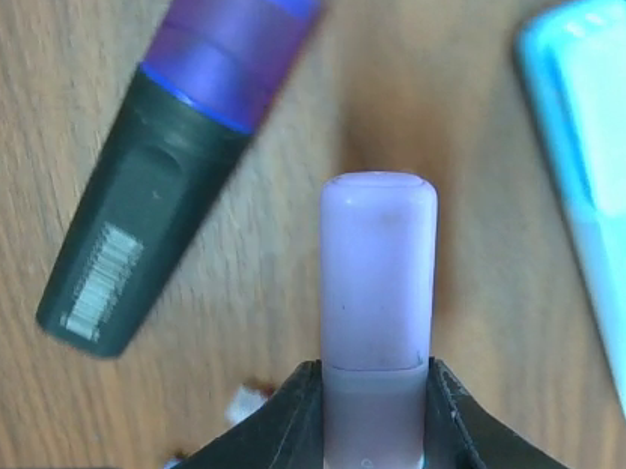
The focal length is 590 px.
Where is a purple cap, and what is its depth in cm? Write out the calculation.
Position in the image: (240, 18)
Edges: (174, 0), (291, 62)
Span in pixels = √((291 - 174)² + (62 - 0)²) = 132 px
Real span ≈ 2.5 cm
Distance from the camera = focal length × real span / span in pixels = 590 × 2.5 / 132 = 11.2 cm
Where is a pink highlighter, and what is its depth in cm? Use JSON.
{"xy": [376, 214], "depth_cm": 11.2}
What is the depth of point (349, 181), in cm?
11.4
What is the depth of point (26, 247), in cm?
15.2
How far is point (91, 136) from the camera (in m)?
0.141
